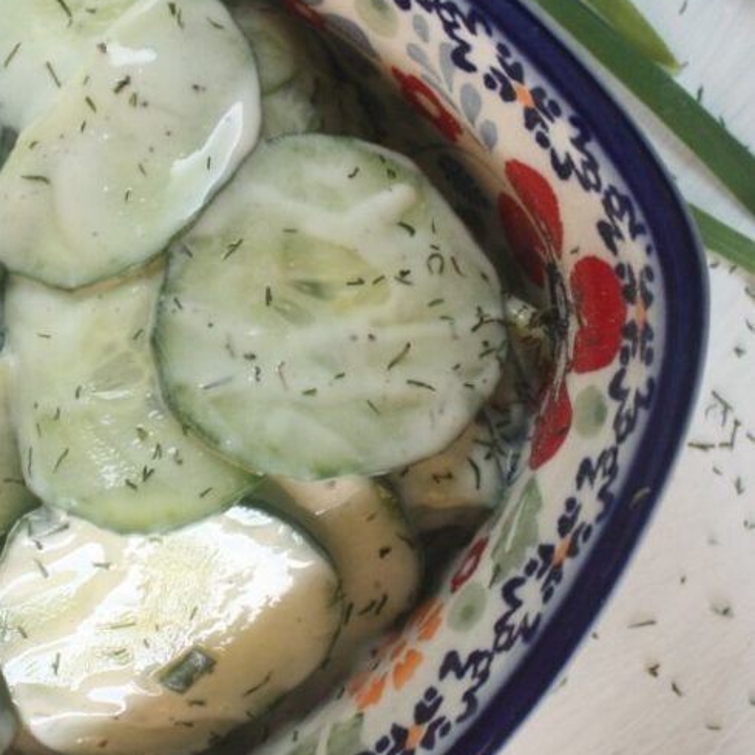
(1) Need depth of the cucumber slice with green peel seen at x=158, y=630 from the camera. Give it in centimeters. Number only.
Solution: 31.2
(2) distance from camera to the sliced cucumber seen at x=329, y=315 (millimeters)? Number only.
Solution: 307
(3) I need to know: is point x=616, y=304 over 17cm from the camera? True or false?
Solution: True.
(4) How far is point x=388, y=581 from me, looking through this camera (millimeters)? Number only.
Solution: 316
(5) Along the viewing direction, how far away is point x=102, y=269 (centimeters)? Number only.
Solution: 30.9
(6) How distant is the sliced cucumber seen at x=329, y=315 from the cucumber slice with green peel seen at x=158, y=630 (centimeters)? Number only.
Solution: 4.6
